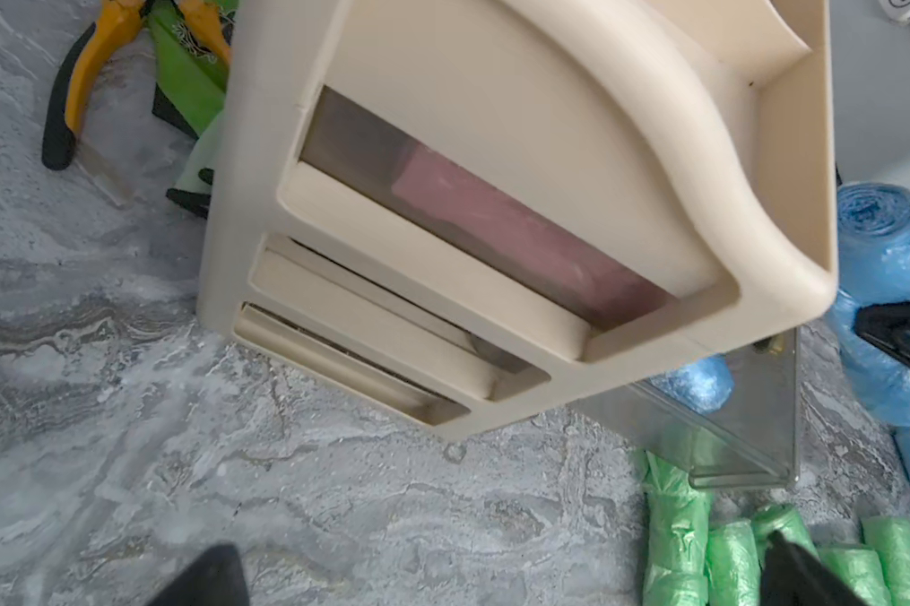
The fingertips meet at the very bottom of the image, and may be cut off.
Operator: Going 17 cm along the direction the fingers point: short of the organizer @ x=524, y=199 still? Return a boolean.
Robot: False
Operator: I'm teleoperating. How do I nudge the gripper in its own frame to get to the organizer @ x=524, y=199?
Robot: 0.4 cm to the right; 2.4 cm up; 8.6 cm forward.
